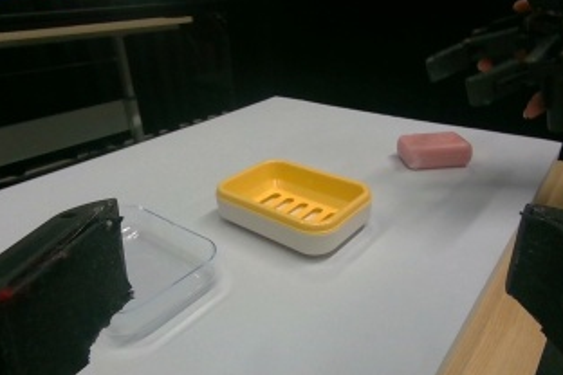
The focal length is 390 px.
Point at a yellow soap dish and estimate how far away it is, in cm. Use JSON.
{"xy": [302, 206], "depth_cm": 38.8}
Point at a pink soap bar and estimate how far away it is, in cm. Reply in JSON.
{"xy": [430, 150], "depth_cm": 46.0}
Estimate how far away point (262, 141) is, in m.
0.58
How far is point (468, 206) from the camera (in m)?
0.39
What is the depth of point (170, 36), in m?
2.30
